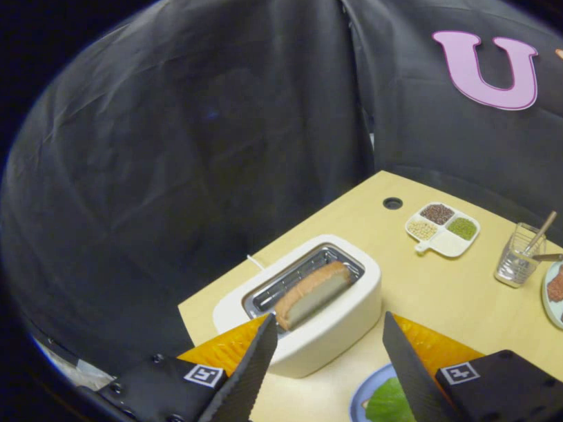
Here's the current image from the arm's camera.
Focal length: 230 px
Range to the wooden table near (441, 299)? Roughly is fine.

Approx. 0.31 meters

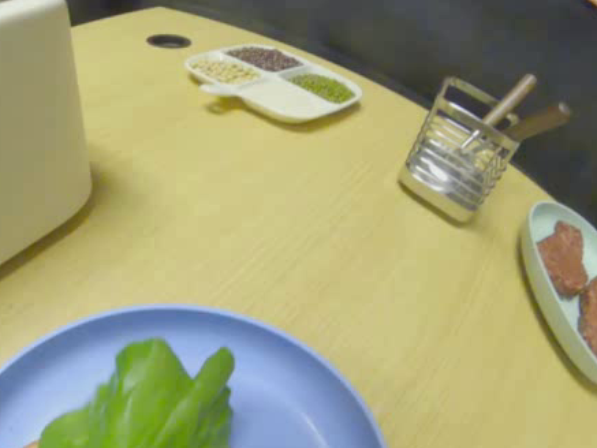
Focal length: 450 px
Range to point (271, 235)? Roughly is fine.

Approx. 0.31 meters

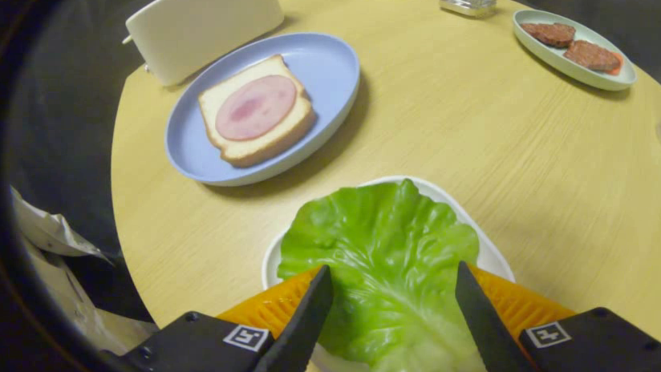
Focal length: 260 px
Range to the white tray near (496, 258)? Roughly is fine.

Approx. 0.14 meters

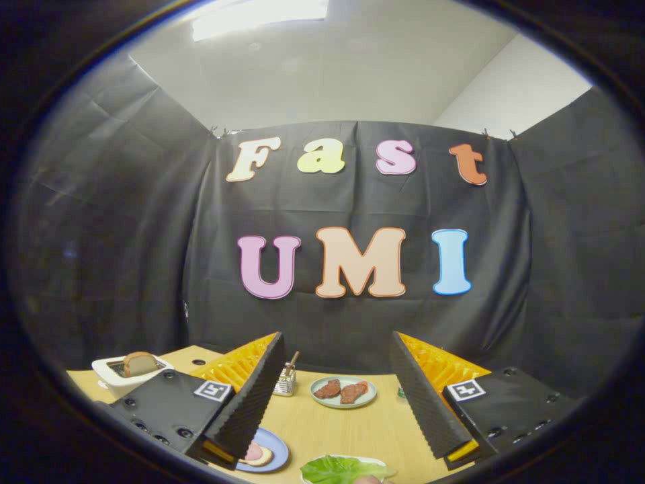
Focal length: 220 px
Range to the light plate near (344, 392)? Roughly is fine.

Approx. 0.52 meters

